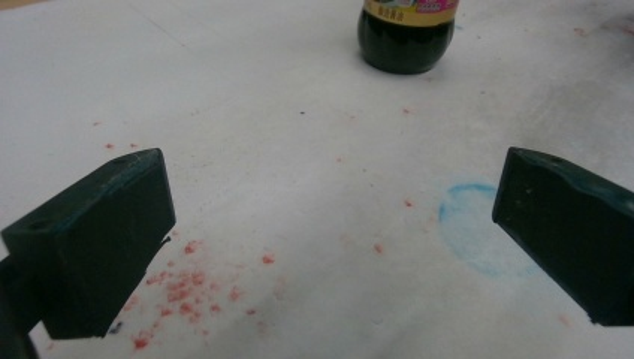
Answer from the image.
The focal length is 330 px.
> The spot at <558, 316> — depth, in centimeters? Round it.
Approximately 18 centimeters.
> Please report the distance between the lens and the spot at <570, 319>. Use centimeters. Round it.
Roughly 18 centimeters from the viewpoint.
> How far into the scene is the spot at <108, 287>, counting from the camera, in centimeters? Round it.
Close to 6 centimeters.
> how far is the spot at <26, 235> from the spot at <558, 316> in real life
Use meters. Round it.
Around 0.24 meters, point to point.
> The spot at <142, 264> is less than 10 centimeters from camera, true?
yes
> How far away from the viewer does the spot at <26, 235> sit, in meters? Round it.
Roughly 0.05 meters.
